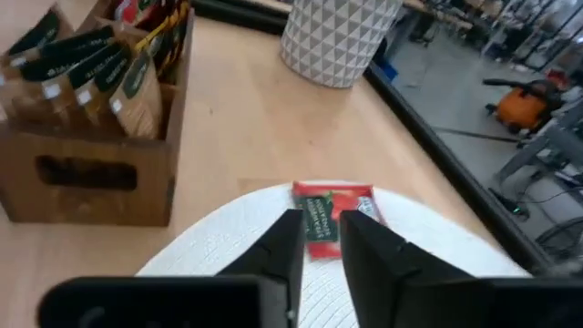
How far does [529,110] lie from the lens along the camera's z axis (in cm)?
299.1

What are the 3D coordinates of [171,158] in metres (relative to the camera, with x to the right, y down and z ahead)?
(-0.064, -0.004, 0.155)

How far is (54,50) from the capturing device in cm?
13.1

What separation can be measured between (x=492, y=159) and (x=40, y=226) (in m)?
2.965

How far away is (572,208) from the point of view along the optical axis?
7.702ft

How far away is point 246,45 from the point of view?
1.338 ft

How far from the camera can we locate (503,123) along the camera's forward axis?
3.256m

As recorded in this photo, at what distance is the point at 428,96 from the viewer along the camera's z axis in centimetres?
303.8

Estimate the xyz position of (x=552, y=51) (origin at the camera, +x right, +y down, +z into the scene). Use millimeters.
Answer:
(3635, -1609, 4059)

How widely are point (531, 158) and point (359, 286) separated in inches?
107.51

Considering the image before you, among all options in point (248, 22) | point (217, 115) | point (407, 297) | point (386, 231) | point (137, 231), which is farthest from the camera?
point (248, 22)

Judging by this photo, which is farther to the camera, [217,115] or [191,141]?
[217,115]

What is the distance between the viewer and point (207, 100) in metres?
0.286

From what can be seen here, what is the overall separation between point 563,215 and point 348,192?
9.263ft

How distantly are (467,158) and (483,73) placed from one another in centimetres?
301.8

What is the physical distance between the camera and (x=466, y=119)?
294.4 cm

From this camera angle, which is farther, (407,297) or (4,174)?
(4,174)
